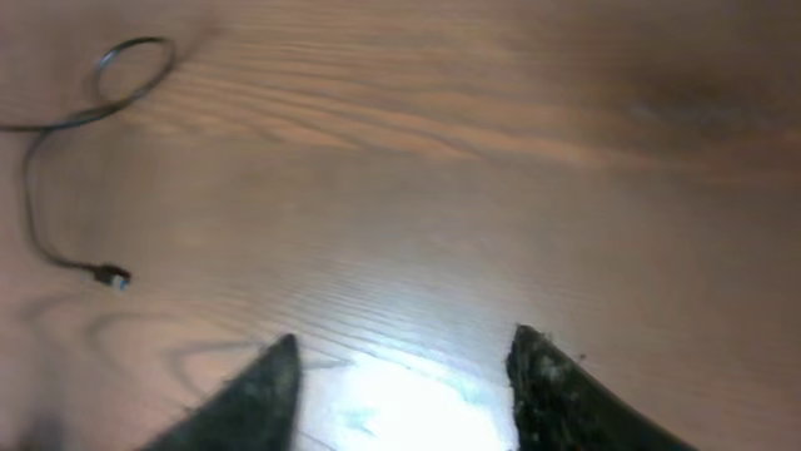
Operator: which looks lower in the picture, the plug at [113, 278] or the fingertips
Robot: In the picture, the fingertips appear lower than the plug at [113, 278].
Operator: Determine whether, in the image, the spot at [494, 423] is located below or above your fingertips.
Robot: The spot at [494, 423] appears below the fingertips in the image.
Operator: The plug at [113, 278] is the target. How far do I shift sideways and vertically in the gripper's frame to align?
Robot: The gripper should go 29.4 cm left and 15.2 cm down.
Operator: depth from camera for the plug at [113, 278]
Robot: I'd say 41.4 cm.
